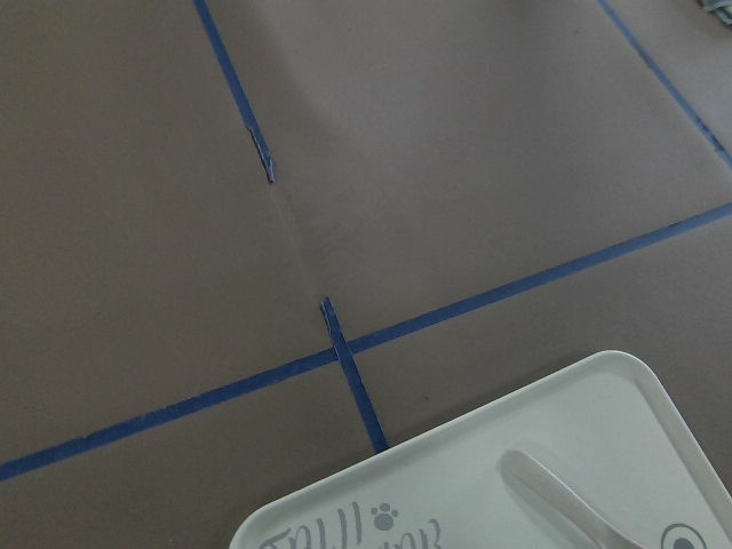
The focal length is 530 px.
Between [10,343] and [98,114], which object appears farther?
[98,114]

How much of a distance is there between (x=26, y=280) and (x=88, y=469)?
0.135m

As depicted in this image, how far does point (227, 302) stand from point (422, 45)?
0.303 m

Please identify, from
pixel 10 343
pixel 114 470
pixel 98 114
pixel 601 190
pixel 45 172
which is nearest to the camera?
pixel 114 470

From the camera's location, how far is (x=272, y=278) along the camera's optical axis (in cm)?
37.9

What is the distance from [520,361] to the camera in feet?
1.244

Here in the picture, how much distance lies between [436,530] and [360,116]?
320mm

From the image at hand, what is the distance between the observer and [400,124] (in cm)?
45.2

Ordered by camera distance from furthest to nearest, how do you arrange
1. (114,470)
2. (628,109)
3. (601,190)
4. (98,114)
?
(628,109), (601,190), (98,114), (114,470)

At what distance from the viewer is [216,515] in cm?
31.4

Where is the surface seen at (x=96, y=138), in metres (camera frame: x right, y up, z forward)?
(-0.206, 0.106, 0.406)

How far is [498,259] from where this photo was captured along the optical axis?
1.350 ft

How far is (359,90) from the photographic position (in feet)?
1.510

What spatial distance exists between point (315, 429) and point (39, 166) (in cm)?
27.9

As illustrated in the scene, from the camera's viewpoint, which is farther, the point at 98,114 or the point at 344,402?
the point at 98,114

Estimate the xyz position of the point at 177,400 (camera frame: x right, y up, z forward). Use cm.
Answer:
(-12.0, -7.8, 33.7)

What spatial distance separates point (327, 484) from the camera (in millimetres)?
320

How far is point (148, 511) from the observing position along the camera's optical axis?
1.017 ft

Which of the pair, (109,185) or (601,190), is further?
(601,190)

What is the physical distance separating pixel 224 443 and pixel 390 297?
14.8cm

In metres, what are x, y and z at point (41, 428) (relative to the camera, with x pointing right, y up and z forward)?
(-0.197, -0.091, 0.321)

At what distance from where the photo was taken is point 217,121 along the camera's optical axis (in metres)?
0.427

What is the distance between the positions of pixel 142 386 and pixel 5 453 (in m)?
0.083
